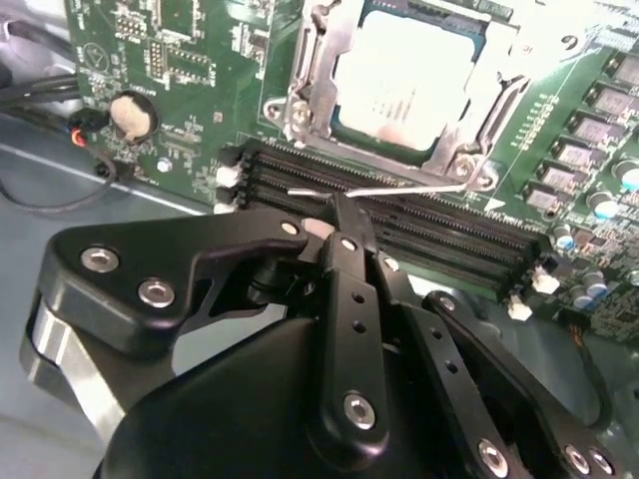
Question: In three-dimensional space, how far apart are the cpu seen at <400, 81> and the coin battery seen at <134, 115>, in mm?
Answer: 122 millimeters.

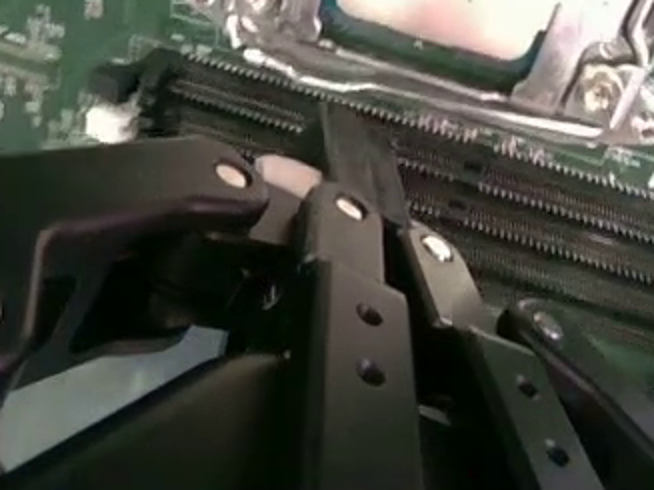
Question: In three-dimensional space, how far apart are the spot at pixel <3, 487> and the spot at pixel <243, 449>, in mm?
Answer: 23 millimeters.

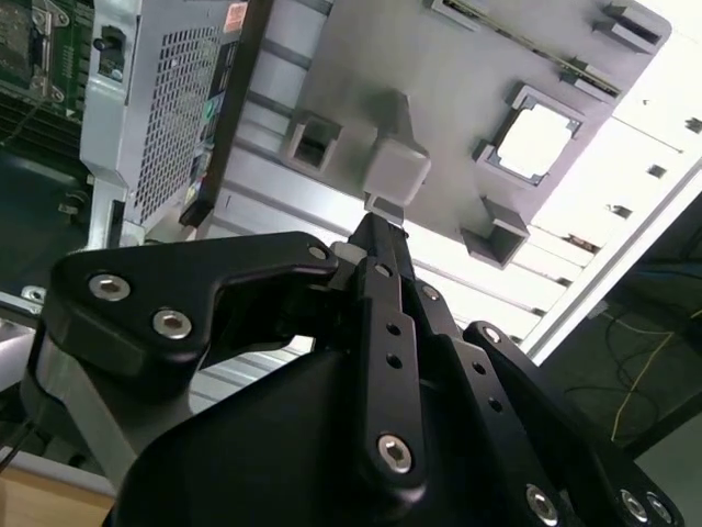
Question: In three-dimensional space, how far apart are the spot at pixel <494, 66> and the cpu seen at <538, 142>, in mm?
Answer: 64 millimeters.

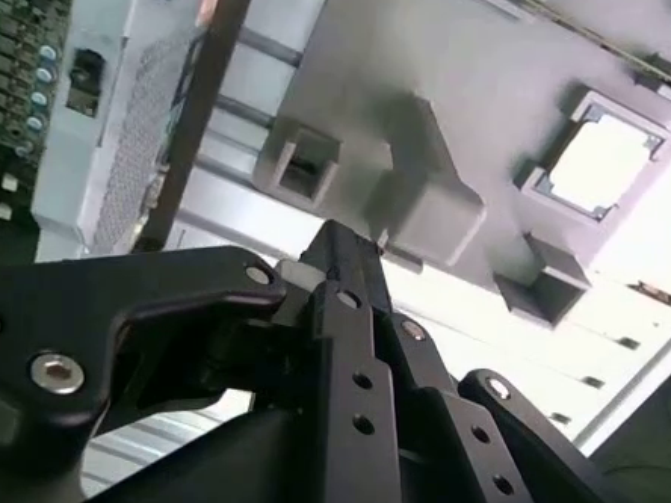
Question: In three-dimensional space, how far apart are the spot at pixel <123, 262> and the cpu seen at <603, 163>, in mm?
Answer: 313 millimeters.

